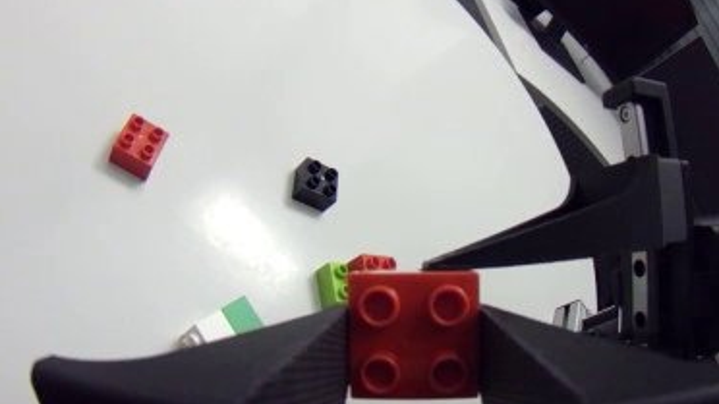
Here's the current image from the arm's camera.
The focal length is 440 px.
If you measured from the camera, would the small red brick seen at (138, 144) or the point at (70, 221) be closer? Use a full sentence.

Of the small red brick seen at (138, 144) and the point at (70, 221), the one in front from the camera's view is the point at (70, 221).

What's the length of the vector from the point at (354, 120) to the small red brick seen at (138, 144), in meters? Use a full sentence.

From the point at (354, 120) to the small red brick seen at (138, 144) it is 0.239 metres.

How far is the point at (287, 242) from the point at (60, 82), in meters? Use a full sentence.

Between the point at (287, 242) and the point at (60, 82), the distance is 0.213 metres.

